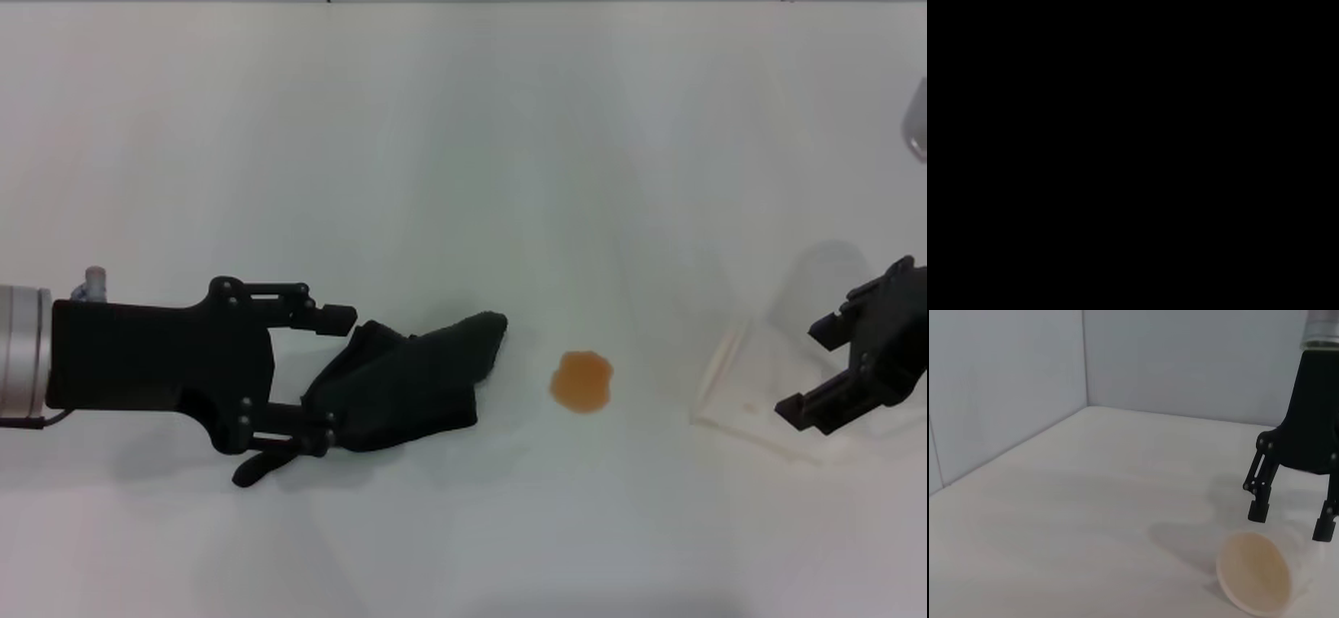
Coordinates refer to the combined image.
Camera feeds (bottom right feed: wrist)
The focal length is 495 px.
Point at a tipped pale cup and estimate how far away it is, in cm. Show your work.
Position in the image: (1256, 573)
Endpoints: (1225, 541), (1303, 590)
Span in the image = sqrt((1303 - 1225)^2 + (590 - 541)^2) = 92 px
True span ≈ 8.5 cm
Distance = focal length * true span / span in the image = 495 * 8.5 / 92 = 45.7 cm
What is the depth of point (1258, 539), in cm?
43.4
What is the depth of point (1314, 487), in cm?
64.7
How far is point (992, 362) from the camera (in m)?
0.639
